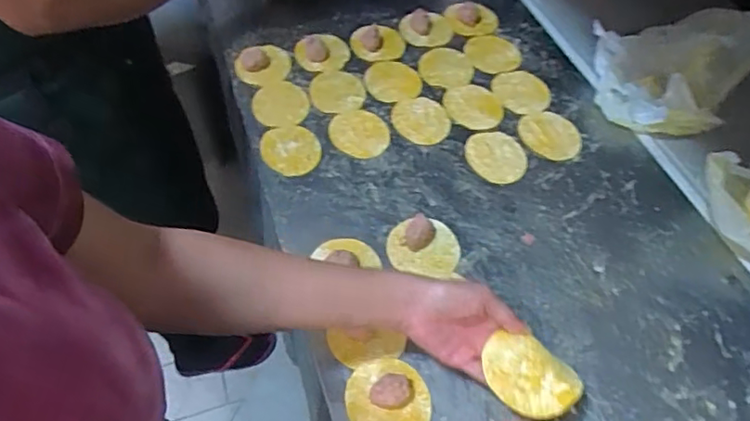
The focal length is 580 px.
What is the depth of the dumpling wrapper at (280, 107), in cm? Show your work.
Edges: (251, 104), (310, 104)
Real span ≈ 8.2 cm
Span in the image = 310 − 251 = 59 px
Distance from the camera = focal length × real span ÷ span in the image = 580 × 8.2 ÷ 59 = 80.6 cm
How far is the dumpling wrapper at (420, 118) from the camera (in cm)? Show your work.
Edges: (390, 121), (451, 122)
Real span ≈ 8.2 cm
Span in the image = √((451 − 390)² + (122 − 121)²) = 61 px
Distance from the camera = focal length × real span ÷ span in the image = 580 × 8.2 ÷ 61 = 78.0 cm
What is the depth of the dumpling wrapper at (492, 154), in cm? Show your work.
Edges: (465, 158), (527, 158)
Real span ≈ 8.0 cm
Span in the image = 527 − 465 = 62 px
Distance from the camera = focal length × real span ÷ span in the image = 580 × 8.0 ÷ 62 = 74.8 cm
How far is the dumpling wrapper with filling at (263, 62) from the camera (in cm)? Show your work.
Edges: (234, 65), (292, 65)
Real span ≈ 8.4 cm
Span in the image = 292 − 234 = 58 px
Distance from the camera = focal length × real span ÷ span in the image = 580 × 8.4 ÷ 58 = 84.0 cm
